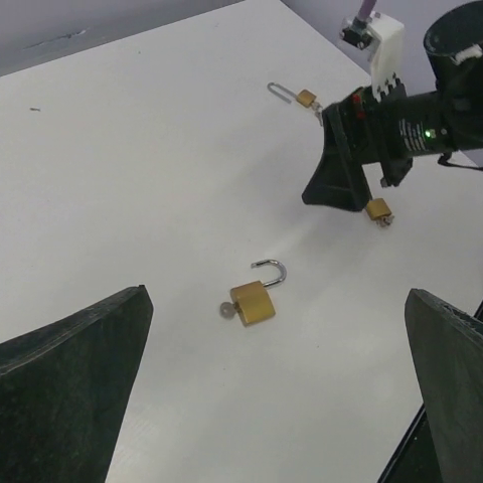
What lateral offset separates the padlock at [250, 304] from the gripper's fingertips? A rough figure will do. Roughly 5 centimetres left for the padlock at [250, 304].
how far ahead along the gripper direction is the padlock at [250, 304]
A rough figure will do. 19 centimetres in the pointing direction.
